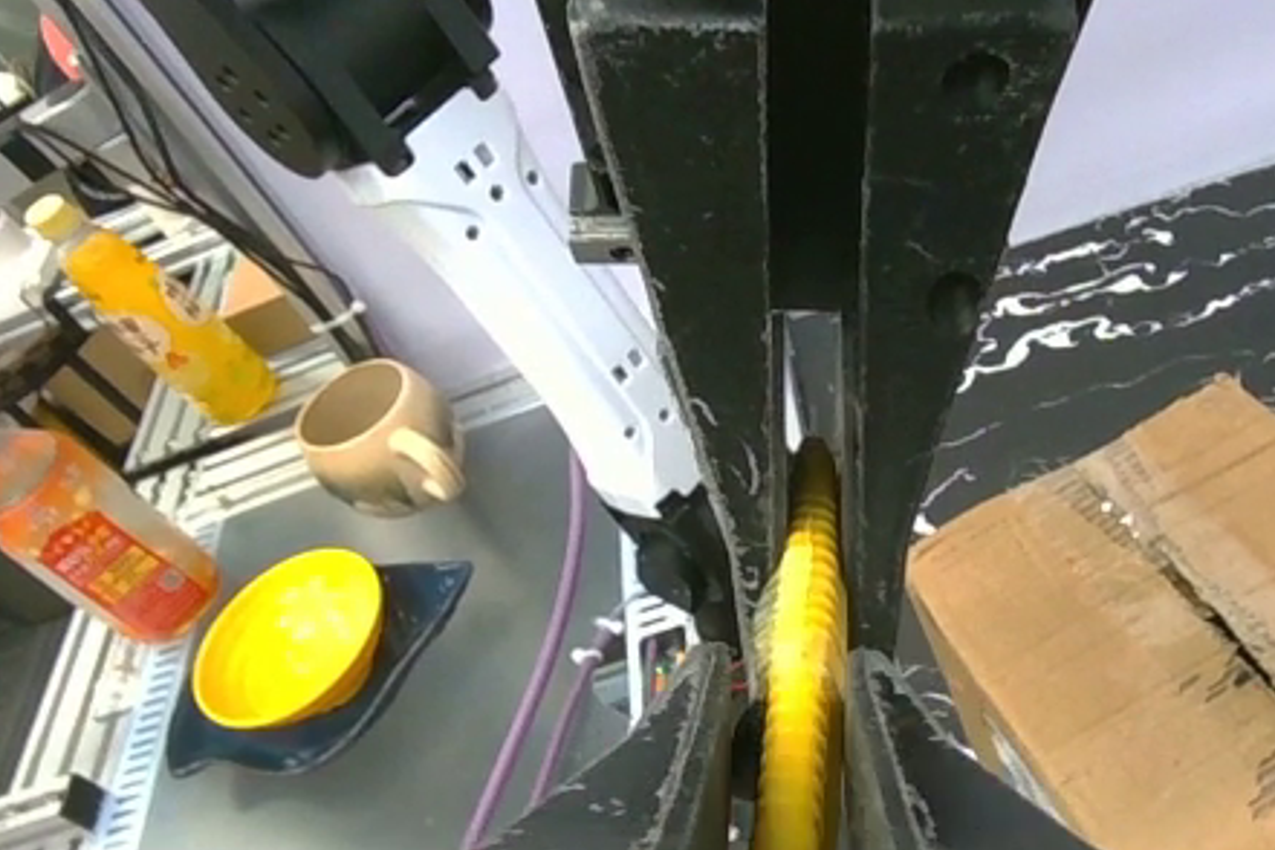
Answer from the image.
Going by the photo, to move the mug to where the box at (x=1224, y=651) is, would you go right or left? Right.
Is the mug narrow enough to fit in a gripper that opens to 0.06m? No.
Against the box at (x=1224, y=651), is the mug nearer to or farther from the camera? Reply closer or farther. Farther.
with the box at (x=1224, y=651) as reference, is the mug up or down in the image Up.
